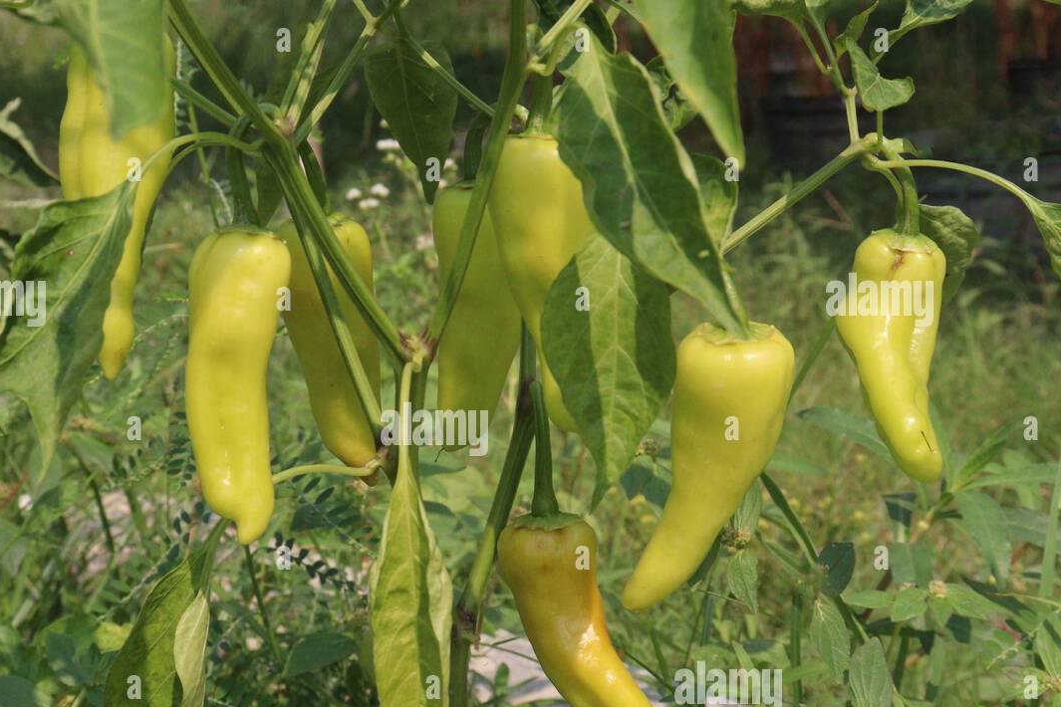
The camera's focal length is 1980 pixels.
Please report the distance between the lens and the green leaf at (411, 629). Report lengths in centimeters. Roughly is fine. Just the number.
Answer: 72
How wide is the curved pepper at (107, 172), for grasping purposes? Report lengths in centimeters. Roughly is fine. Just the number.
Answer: 4
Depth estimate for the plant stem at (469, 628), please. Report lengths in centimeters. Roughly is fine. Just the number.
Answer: 80
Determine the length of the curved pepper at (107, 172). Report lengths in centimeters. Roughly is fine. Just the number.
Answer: 12
